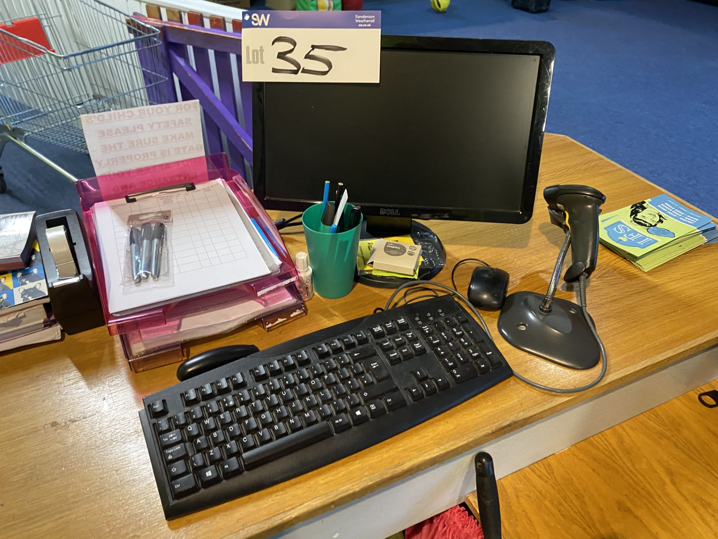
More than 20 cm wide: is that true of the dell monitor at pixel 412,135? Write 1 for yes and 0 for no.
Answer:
1
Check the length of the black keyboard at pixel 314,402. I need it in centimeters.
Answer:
43.0
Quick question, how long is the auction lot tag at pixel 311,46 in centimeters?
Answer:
19.5
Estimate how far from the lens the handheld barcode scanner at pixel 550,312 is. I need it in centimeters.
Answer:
91.4
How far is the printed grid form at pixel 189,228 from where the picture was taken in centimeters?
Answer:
96.5
